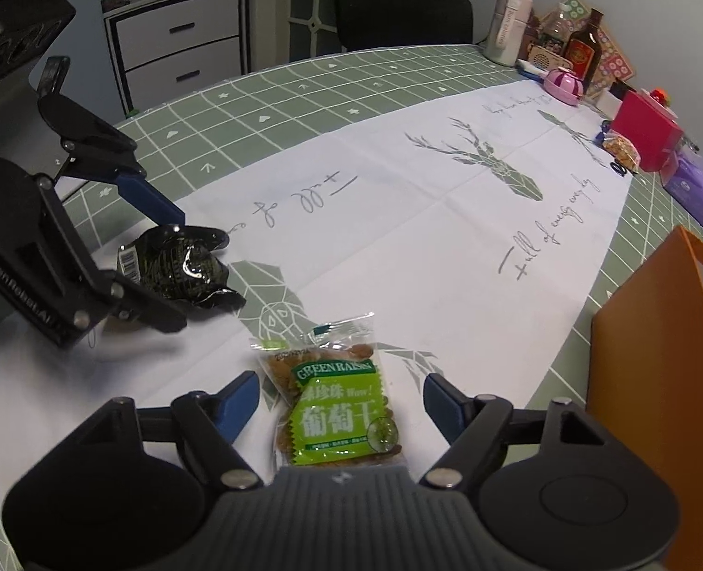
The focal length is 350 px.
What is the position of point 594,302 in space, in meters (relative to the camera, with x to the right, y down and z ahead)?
(0.214, 0.013, 0.252)

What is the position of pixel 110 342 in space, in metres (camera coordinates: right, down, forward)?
(-0.158, 0.037, 0.188)

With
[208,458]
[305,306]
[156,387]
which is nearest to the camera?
[208,458]

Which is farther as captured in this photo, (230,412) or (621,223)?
(621,223)

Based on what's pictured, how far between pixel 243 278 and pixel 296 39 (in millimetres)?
1863

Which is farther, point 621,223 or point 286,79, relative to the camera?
point 286,79

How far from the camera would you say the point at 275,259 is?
9.47 inches

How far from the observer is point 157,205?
0.195m

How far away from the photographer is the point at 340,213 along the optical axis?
0.274 m

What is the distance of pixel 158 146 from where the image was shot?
0.318 metres

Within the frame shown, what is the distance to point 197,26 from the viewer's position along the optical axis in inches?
51.70

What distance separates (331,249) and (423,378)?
11.2cm

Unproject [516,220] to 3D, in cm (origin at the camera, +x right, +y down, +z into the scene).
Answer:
(15.5, -6.1, 29.8)

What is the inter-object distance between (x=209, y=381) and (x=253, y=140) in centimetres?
25.2

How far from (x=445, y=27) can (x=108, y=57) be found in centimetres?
151.1

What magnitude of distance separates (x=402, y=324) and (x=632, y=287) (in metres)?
0.175

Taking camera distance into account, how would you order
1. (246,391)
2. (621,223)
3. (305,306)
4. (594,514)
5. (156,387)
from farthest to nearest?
(621,223), (305,306), (156,387), (246,391), (594,514)

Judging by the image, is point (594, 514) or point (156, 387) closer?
point (594, 514)

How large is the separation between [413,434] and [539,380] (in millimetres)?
98

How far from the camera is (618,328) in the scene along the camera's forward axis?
0.193 meters

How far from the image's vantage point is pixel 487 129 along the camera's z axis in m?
0.403

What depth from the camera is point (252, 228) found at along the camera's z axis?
0.839 ft

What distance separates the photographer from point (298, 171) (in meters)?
0.302
